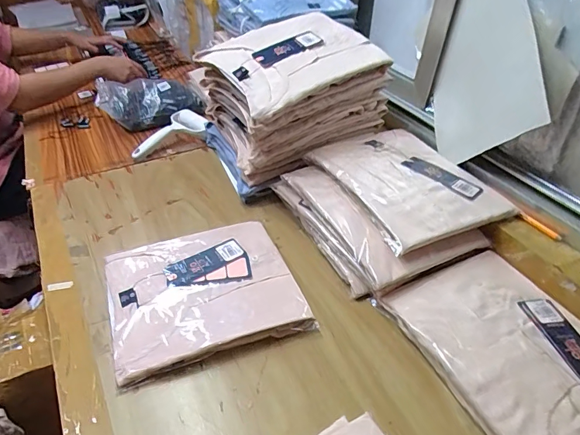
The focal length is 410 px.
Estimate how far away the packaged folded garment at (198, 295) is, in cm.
56.8
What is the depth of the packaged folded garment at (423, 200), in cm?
63.7
